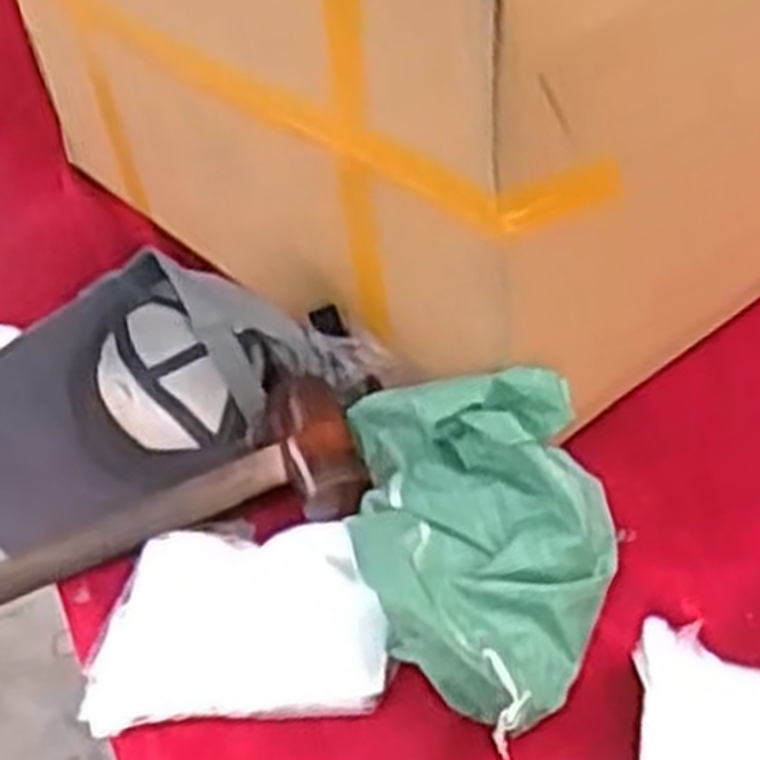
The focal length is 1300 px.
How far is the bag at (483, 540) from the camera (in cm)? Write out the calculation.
Opposite edges: (503, 370), (503, 757)
Real size ≈ 24.2 cm
Size in pixels = 757 - 370 = 387 px
Depth = focal length * real size / size in pixels = 1300 * 24.2 / 387 = 81.3 cm
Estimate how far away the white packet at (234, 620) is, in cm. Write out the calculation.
Opposite edges: (86, 667), (387, 637)
Real size ≈ 19.6 cm
Size in pixels = sqrt((387 - 86)^2 + (667 - 637)^2) = 302 px
Depth = focal length * real size / size in pixels = 1300 * 19.6 / 302 = 84.4 cm
